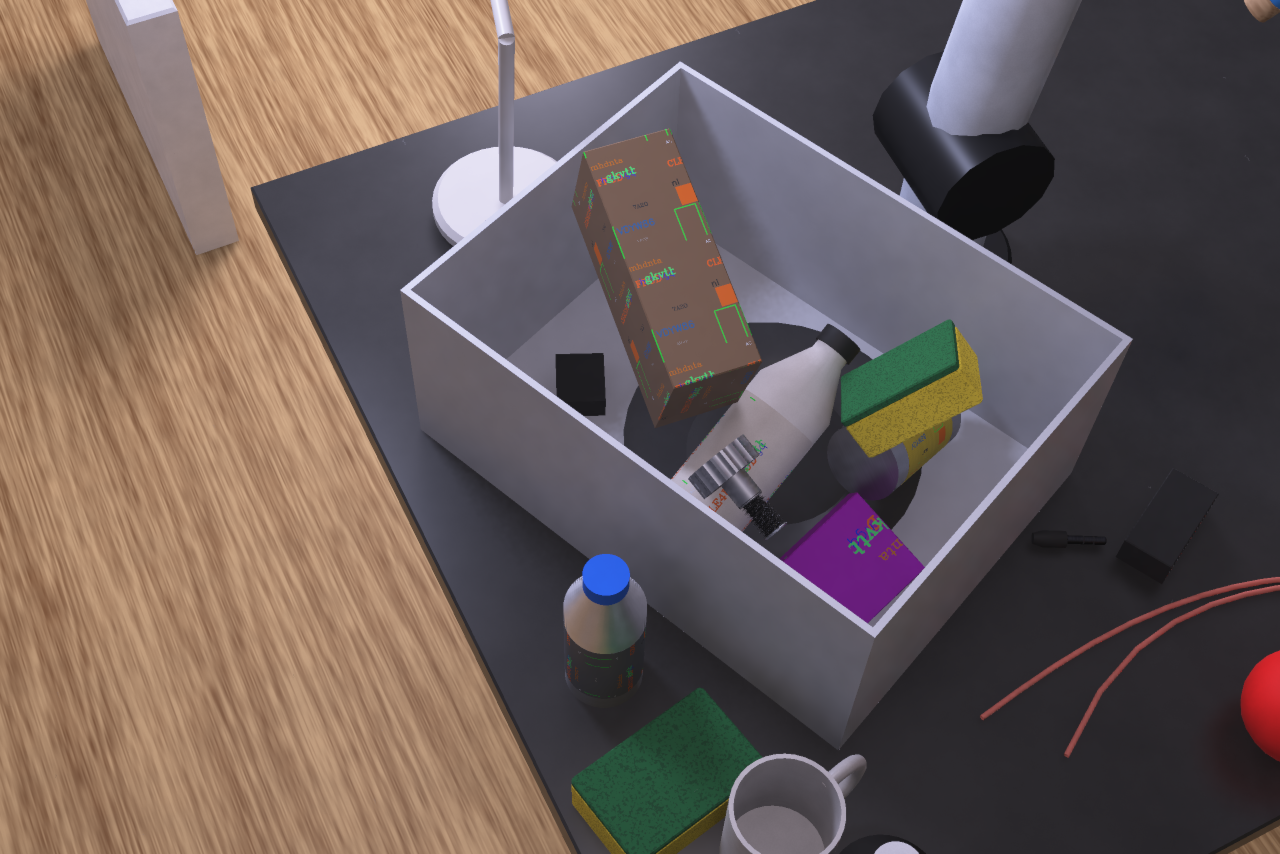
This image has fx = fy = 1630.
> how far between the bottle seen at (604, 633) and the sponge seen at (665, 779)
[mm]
105 millimeters
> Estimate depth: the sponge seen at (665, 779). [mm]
1059 millimeters
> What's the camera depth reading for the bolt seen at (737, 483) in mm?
1086 millimeters
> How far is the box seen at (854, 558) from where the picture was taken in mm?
1138 millimeters
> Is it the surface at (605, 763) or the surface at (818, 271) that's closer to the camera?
the surface at (605, 763)
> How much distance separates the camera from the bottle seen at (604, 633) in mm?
1044 millimeters
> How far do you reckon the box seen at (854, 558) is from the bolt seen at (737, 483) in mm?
113 millimeters
